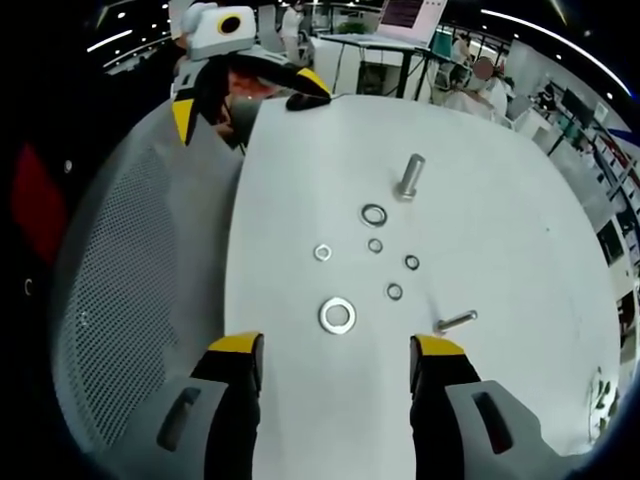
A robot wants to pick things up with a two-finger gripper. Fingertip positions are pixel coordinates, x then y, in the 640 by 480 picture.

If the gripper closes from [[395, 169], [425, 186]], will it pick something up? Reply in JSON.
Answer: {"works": true}

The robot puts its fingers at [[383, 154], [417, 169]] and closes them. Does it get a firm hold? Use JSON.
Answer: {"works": false, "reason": "slips"}

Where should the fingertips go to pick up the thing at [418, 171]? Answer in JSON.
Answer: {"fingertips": [[396, 171], [425, 184]]}

